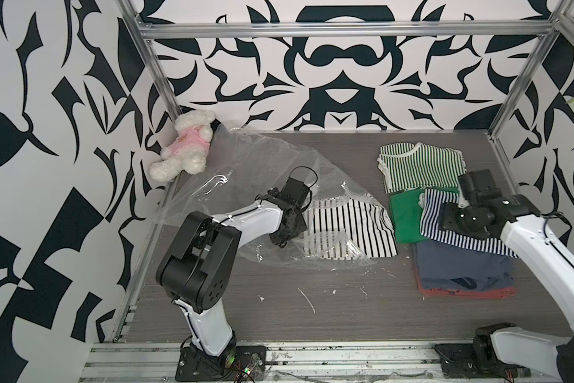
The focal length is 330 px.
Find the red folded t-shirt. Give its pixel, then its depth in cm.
(505, 293), 83.0 cm
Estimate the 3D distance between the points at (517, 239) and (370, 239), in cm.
46.2
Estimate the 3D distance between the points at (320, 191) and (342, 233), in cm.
21.5
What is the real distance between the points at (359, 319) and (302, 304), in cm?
15.0
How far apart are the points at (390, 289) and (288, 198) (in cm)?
37.4
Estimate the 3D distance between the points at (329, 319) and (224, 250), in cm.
45.3
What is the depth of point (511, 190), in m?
1.095
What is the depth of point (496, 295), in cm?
83.1
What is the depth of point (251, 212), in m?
0.612
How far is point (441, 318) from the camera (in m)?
0.825
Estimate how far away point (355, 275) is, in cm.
89.1
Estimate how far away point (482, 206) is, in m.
0.604
